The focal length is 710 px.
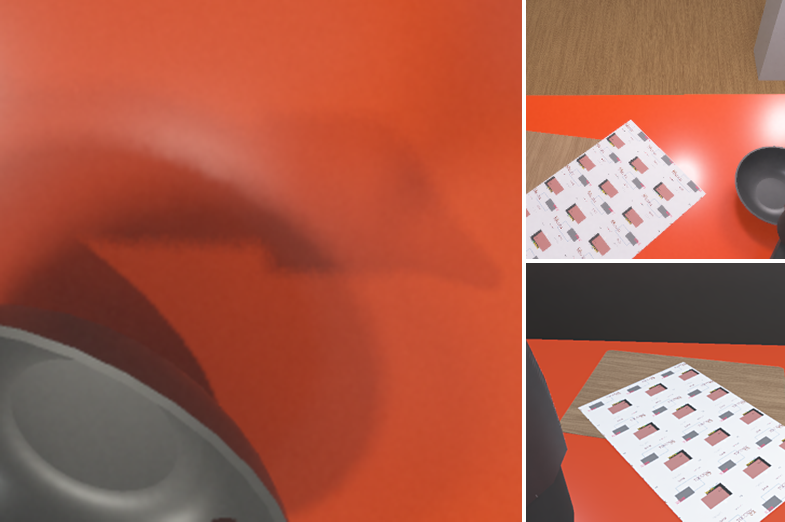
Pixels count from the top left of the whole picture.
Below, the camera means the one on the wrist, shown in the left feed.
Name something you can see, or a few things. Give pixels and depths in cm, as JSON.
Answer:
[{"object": "bowl", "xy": [57, 468], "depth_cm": 23.3}]

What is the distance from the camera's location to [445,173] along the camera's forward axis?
0.160 meters

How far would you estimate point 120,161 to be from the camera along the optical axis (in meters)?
0.173

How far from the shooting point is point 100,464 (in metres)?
0.227

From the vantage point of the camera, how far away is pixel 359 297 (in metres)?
0.181

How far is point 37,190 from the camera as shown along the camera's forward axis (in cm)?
18.2

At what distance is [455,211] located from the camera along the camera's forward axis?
0.540ft

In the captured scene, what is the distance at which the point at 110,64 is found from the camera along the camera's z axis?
0.528 ft

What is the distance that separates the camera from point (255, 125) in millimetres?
162
